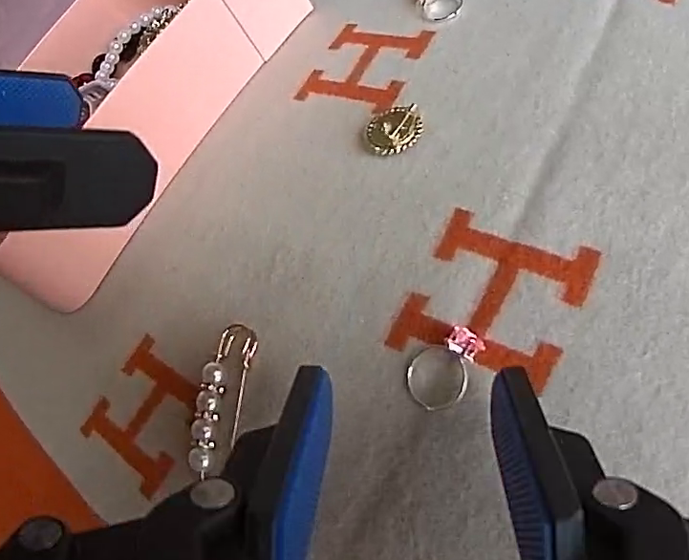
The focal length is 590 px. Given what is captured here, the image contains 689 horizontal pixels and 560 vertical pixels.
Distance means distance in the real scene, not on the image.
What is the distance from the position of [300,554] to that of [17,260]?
16.4 centimetres

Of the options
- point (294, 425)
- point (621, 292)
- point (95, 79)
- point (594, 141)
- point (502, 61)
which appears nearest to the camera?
point (294, 425)

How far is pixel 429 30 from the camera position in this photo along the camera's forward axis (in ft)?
0.68

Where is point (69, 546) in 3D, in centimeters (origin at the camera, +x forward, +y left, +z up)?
(7.0, 3.9, -3.8)

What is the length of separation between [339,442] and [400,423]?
0.02m

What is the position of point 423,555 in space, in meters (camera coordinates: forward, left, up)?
(0.127, -0.017, -0.066)

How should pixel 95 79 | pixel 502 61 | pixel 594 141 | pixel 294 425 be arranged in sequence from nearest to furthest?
pixel 294 425 → pixel 594 141 → pixel 502 61 → pixel 95 79

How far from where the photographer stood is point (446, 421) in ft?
0.46

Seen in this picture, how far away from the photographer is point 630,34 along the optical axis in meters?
0.17

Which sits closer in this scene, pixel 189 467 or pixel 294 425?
pixel 294 425

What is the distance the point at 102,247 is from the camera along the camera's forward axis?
0.713ft

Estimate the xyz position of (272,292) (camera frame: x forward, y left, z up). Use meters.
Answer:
(0.182, 0.022, -0.004)

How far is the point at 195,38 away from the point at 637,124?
0.542ft

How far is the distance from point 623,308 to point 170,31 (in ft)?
0.60

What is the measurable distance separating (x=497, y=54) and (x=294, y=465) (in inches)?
6.20

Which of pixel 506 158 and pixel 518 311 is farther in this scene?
pixel 506 158

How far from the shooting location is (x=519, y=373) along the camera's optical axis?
0.370 ft

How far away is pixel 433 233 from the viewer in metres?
0.17

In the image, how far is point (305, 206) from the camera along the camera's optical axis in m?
0.19

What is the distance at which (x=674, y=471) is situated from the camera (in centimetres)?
11.1

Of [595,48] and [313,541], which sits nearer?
[313,541]

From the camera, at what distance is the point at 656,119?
0.493 feet

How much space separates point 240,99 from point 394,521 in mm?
178
